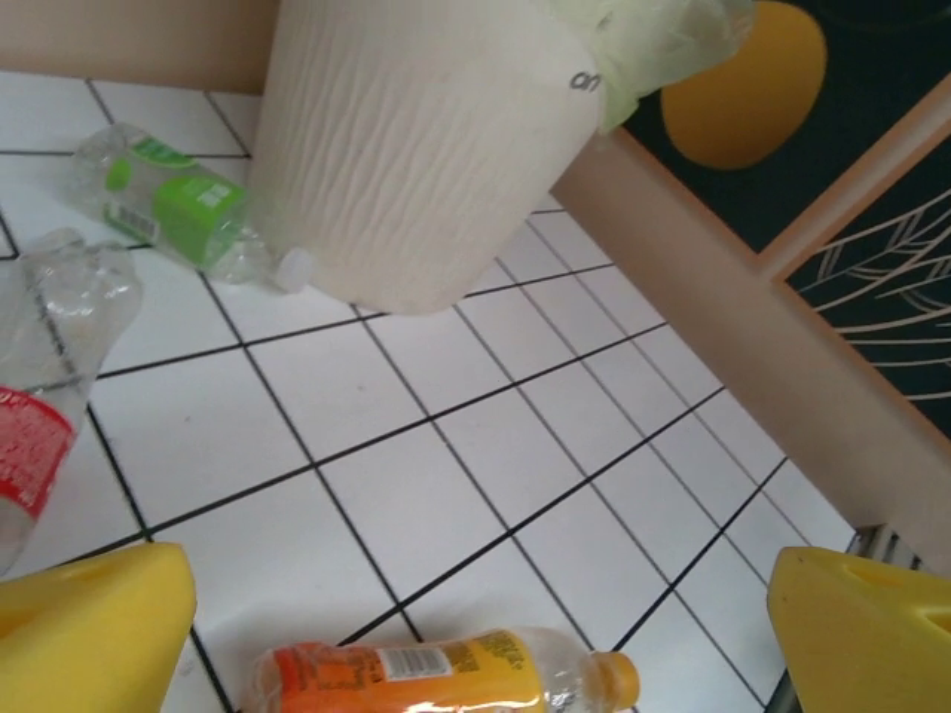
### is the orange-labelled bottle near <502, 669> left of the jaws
No

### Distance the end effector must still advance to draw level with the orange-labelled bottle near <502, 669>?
0.11 metres

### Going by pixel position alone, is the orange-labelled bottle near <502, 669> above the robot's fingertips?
No

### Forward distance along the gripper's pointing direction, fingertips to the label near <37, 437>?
0.14 metres

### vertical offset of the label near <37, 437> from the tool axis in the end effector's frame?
Down: 0.07 metres

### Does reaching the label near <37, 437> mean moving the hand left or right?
Left

